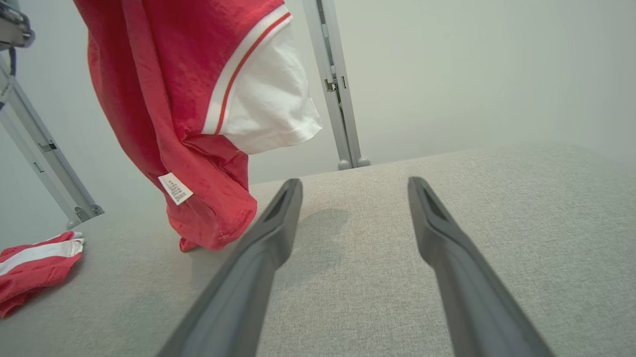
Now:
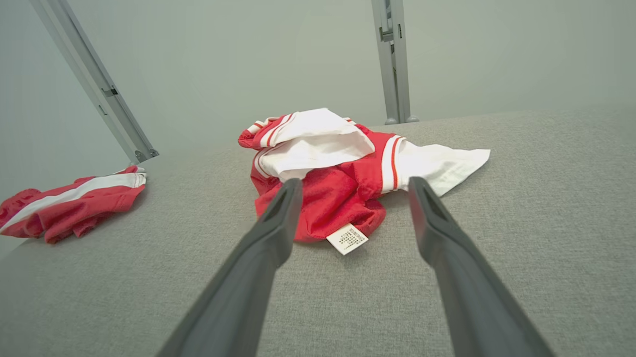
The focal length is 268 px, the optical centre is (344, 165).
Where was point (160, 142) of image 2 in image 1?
[103, 197]
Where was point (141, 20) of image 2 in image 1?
[84, 74]
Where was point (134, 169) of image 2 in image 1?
[70, 236]
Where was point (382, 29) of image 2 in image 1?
[327, 81]
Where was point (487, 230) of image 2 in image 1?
[413, 276]
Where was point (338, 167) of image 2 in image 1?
hidden
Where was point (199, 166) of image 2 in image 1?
[141, 227]
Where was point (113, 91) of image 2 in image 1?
[52, 146]
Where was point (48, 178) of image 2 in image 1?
out of view
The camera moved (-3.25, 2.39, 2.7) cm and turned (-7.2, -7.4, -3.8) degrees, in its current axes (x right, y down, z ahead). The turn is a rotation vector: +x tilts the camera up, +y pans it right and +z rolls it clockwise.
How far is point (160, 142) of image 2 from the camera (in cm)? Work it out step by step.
Match in image 1: (103, 197)
Lens distortion: too large to triangulate
Depth by eye ≈ 106.3 cm
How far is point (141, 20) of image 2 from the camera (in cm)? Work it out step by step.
Match in image 1: (84, 74)
Lens distortion: too large to triangulate
Depth by eye ≈ 81.6 cm
